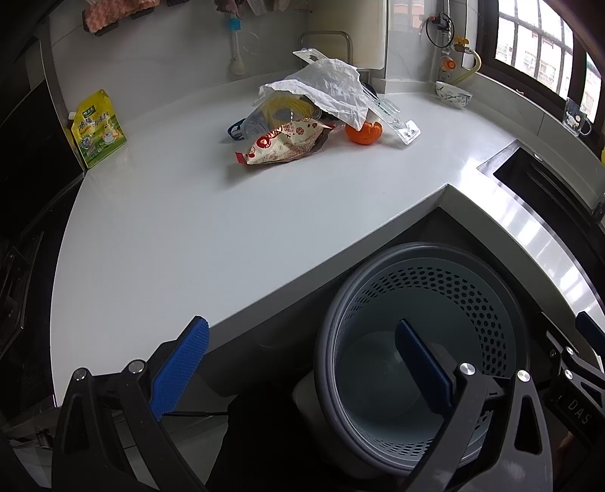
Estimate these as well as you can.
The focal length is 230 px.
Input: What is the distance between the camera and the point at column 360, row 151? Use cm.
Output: 26 centimetres, roughly.
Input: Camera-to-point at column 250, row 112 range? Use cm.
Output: The depth is 38 centimetres.
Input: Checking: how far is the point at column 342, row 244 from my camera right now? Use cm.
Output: It's about 18 centimetres away.
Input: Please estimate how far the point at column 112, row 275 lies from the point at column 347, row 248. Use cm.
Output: That's roughly 22 centimetres.
